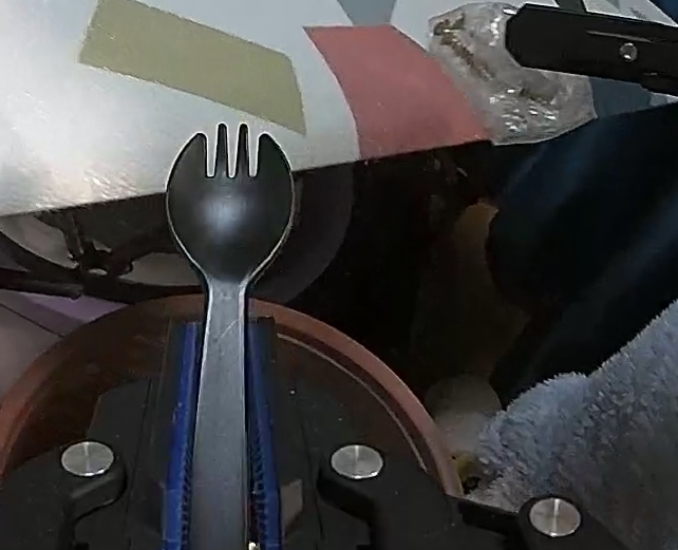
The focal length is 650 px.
What is the distance between the camera and the black spork? A rough figure will do. Reply in plain English.
Answer:
Close to 13cm.
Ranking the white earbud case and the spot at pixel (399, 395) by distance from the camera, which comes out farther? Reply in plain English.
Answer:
No white earbud case in view, so I can't say.
